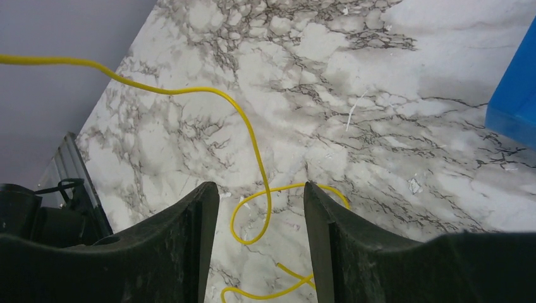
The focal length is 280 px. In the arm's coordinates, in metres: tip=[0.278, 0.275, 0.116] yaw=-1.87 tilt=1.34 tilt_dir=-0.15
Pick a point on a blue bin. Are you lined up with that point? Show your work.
Blue bin: pixel (511, 115)
Where the gripper would land if lowered straight down: (329, 218)
Gap right in the image ≈ 0.120 m
Gap up in the image ≈ 0.029 m
Image right, in the arm's axes = (cos(yaw), sin(yaw)) = (cos(-1.87), sin(-1.87)) = (-0.295, -0.956)
Image up, in the arm's axes = (-sin(yaw), cos(yaw)) = (0.956, -0.295)
Move = gap right × image right + gap up × image up = 0.120 × (-0.295, -0.956) + 0.029 × (0.956, -0.295) = (-0.008, -0.123) m
Goal = tip + move = (0.278, 0.275) + (-0.008, -0.123) = (0.270, 0.152) m
Distance to move = √((-0.008)² + (-0.123)²) = 0.123 m
Lined up (within 0.02 m)? 0.123 ≥ 0.02, so no
